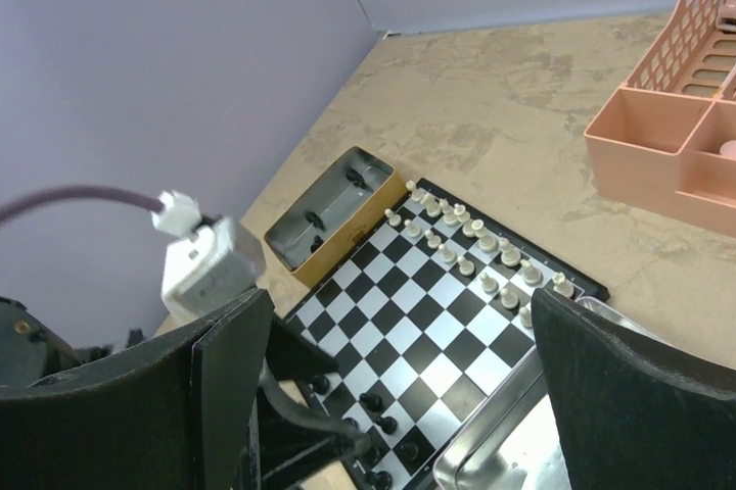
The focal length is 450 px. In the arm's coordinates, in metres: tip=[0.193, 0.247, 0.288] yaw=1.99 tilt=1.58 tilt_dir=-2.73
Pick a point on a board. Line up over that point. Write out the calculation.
Board: pixel (422, 336)
Going straight down, the gripper lands at: (567, 470)
Gap right in the picture ~ -0.111 m
Gap up in the picture ~ 0.136 m
Picture right, in the arm's axes = (cos(yaw), sin(yaw)) = (cos(1.99), sin(1.99)) = (-0.407, 0.913)
Picture up, in the arm's axes = (-sin(yaw), cos(yaw)) = (-0.913, -0.407)
Move = gap right * picture right + gap up * picture up = -0.111 * (-0.407, 0.913) + 0.136 * (-0.913, -0.407) = (-0.079, -0.157) m
New position = tip + move = (0.193, 0.247) + (-0.079, -0.157) = (0.114, 0.090) m
Length of the move = sqrt((-0.079)**2 + (-0.157)**2) = 0.176 m
Lined up to begin with (within 0.02 m)? 0.176 >= 0.02, so no
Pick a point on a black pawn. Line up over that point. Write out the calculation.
Black pawn: pixel (385, 423)
Going straight down, the gripper lands at: (567, 470)
Gap right in the picture ~ -0.152 m
Gap up in the picture ~ 0.055 m
Picture right, in the arm's axes = (cos(yaw), sin(yaw)) = (cos(1.99), sin(1.99)) = (-0.407, 0.913)
Picture up, in the arm's axes = (-sin(yaw), cos(yaw)) = (-0.913, -0.407)
Move = gap right * picture right + gap up * picture up = -0.152 * (-0.407, 0.913) + 0.055 * (-0.913, -0.407) = (0.012, -0.161) m
New position = tip + move = (0.193, 0.247) + (0.012, -0.161) = (0.205, 0.086) m
Length of the move = sqrt(0.012**2 + (-0.161)**2) = 0.161 m
Lined up to begin with (within 0.02 m)? 0.161 >= 0.02, so no
